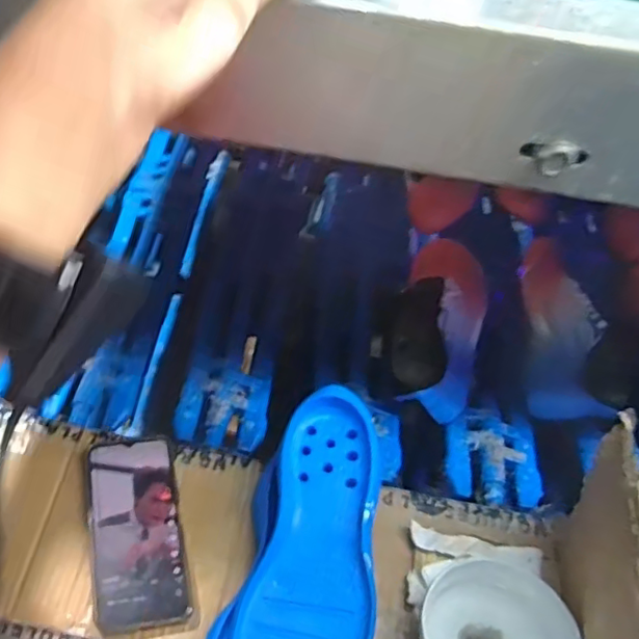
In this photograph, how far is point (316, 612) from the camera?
16.80 inches

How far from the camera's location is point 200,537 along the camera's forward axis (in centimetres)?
49.0

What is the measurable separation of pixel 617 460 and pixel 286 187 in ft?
1.892

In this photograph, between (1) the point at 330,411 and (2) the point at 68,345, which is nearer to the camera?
(2) the point at 68,345

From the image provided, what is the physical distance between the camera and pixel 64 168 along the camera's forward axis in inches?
7.51

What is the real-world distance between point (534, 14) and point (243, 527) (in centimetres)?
39.8

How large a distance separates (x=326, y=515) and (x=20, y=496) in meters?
0.266

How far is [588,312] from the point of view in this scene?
0.709 metres

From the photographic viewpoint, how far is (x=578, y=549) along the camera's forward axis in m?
0.476

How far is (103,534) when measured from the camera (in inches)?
18.34

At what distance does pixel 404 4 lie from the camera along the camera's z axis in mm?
305

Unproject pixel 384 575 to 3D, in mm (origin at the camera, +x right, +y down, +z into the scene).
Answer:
(53, 216, 503)

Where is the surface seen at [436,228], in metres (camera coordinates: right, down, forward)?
(0.141, -0.110, 0.837)

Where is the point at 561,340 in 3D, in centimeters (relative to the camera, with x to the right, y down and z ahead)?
(24.6, 2.8, 69.3)

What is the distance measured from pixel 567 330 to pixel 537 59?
433 mm

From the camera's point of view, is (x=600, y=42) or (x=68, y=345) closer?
(x=68, y=345)

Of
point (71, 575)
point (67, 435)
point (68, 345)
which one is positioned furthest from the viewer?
point (67, 435)

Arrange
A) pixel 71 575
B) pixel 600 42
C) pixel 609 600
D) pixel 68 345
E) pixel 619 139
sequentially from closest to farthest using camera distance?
1. pixel 68 345
2. pixel 600 42
3. pixel 619 139
4. pixel 609 600
5. pixel 71 575

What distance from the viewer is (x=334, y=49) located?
1.022 feet

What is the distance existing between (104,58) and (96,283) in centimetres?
8.1

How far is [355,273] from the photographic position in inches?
31.17

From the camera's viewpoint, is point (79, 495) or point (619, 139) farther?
point (79, 495)

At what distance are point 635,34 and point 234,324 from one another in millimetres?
480
